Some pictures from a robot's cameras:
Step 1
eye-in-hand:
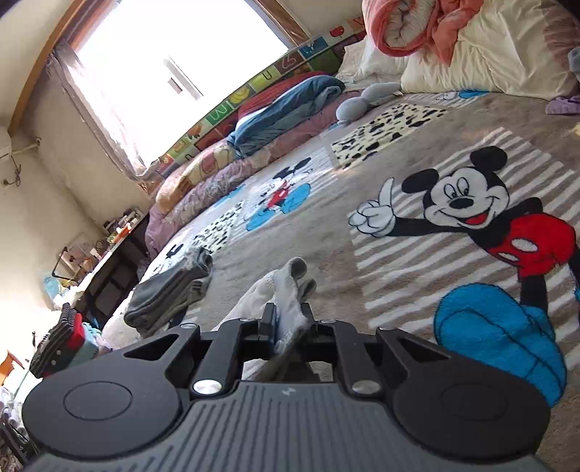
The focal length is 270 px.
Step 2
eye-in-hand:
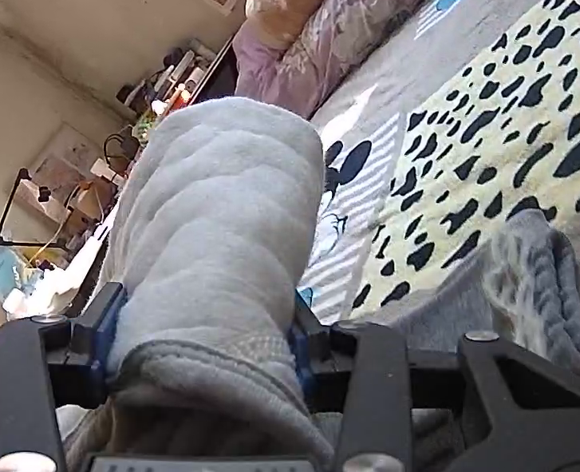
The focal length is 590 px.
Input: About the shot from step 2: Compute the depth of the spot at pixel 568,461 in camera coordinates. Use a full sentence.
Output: The spot at pixel 568,461 sits 0.059 m from the camera.
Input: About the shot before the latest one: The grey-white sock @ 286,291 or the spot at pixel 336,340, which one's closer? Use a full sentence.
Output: In the depth comparison of the spot at pixel 336,340 and the grey-white sock @ 286,291, the closer one is the spot at pixel 336,340.
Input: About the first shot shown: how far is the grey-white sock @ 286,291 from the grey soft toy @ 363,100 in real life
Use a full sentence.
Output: The segment joining the grey soft toy @ 363,100 and the grey-white sock @ 286,291 has a length of 0.871 m.
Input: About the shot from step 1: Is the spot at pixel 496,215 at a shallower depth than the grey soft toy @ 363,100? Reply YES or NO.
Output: YES.
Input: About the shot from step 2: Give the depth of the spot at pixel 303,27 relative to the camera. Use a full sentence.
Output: The camera is separated from the spot at pixel 303,27 by 1.104 m.
